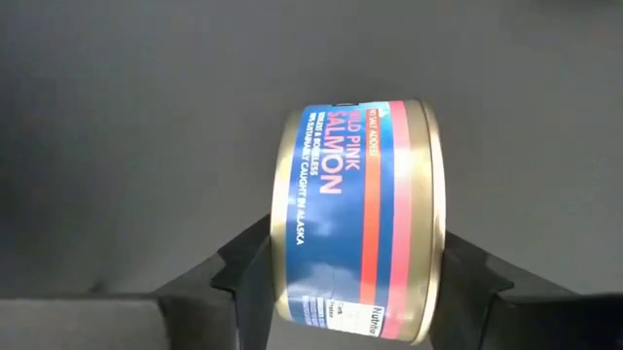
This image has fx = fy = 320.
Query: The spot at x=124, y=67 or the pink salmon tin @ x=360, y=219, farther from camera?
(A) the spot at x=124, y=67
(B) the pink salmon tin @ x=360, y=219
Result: (A)
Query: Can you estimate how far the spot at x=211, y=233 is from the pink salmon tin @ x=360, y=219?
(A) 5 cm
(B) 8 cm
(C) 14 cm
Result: (C)
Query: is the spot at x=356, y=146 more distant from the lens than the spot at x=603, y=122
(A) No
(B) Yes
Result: (A)
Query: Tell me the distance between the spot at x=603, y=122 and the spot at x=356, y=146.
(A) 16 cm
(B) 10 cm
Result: (A)
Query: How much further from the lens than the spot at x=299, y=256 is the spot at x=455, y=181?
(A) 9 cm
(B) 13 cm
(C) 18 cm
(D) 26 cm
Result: (A)
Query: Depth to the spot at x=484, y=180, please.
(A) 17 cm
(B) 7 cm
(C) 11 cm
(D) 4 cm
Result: (A)
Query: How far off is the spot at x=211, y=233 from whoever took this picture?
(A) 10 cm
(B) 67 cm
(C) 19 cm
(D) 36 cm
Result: (C)
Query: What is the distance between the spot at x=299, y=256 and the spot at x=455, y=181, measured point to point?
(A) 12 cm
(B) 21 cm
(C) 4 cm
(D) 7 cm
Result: (A)
